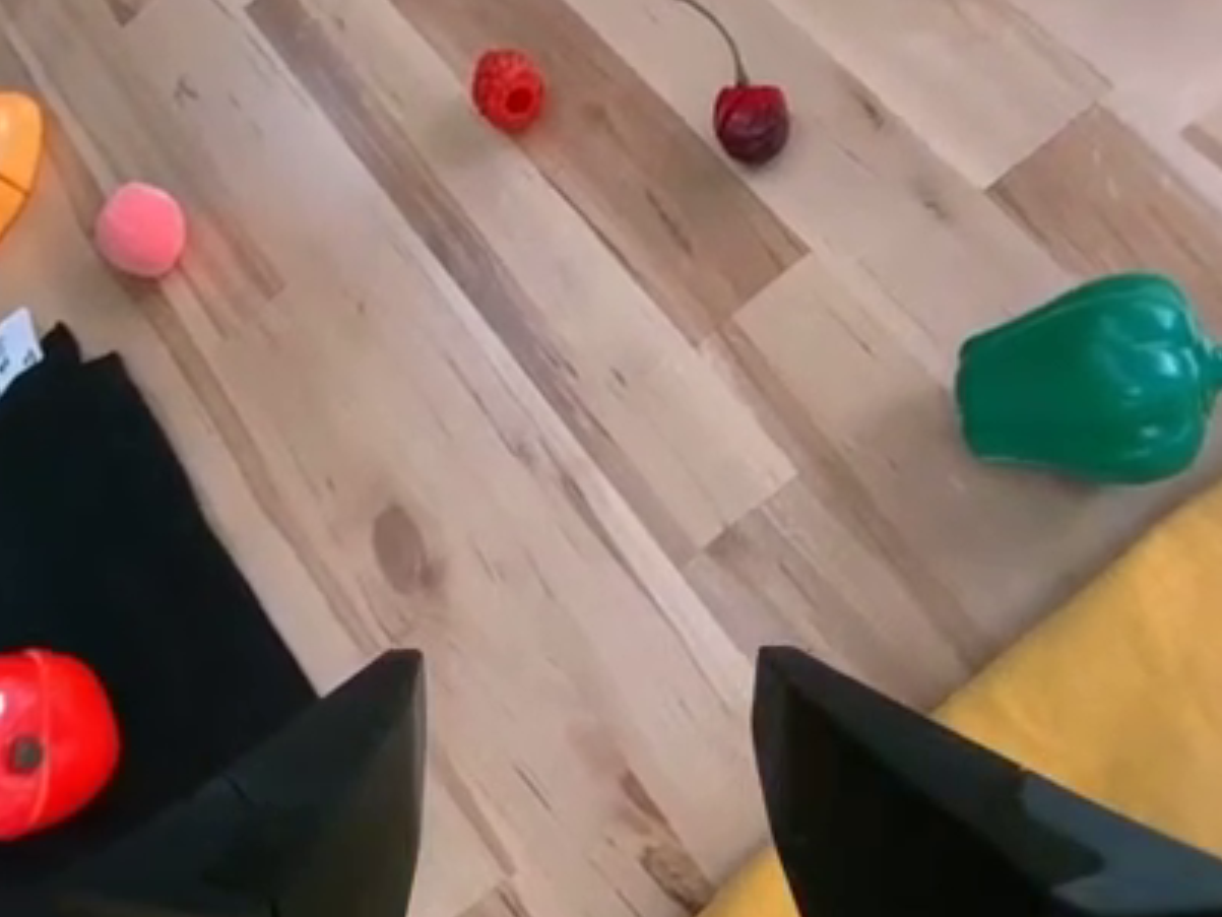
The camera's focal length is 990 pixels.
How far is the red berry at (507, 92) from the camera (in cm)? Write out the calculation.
Real size: about 2.5 cm
Edges: (507, 50), (507, 132)
Apparent size = 132 - 50 = 82 px
Distance = focal length * real size / apparent size = 990 * 2.5 / 82 = 30.2 cm
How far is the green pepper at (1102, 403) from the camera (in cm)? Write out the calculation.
Real size: about 4.7 cm
Edges: (1054, 300), (1140, 482)
Apparent size = sqrt((1140 - 1054)^2 + (482 - 300)^2) = 201 px
Distance = focal length * real size / apparent size = 990 * 4.7 / 201 = 23.1 cm
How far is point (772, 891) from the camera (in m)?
0.253
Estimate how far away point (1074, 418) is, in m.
0.226
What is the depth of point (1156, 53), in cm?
26.7
